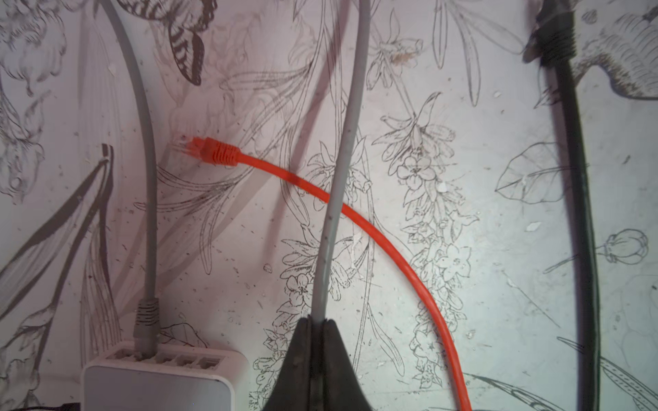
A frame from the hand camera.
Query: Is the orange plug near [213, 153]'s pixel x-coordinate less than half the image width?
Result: yes
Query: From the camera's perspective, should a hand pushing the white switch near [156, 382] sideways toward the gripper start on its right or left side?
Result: left
